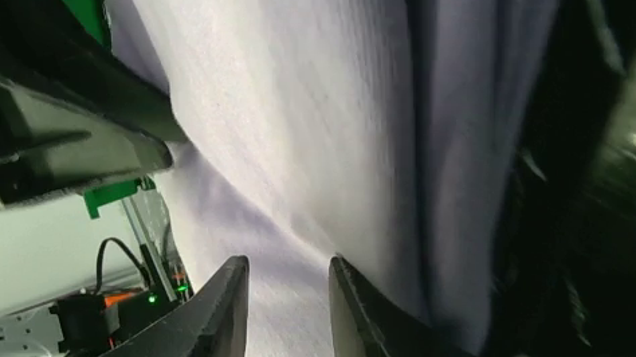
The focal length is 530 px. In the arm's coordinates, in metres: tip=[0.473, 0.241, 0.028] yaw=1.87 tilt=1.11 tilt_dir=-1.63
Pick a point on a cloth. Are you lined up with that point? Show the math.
Cloth: at (341, 44)
Going straight down, the gripper lands at: (321, 252)
Error right in the image ≈ 0.015 m
Error up in the image ≈ 0.065 m
Image right, in the arm's axes = (cos(yaw), sin(yaw)) = (cos(1.87), sin(1.87)) = (-0.295, 0.956)
Image up, in the arm's axes = (-sin(yaw), cos(yaw)) = (-0.956, -0.295)
Move = error right · image right + error up · image up = 0.015 · (-0.295, 0.956) + 0.065 · (-0.956, -0.295) = (-0.067, -0.005) m
New position = tip + move = (0.473, 0.241) + (-0.067, -0.005) = (0.406, 0.236) m
Distance to move = √((-0.067)² + (-0.005)²) = 0.067 m
Lined up (within 0.02 m)? 0.067 ≥ 0.02, so no
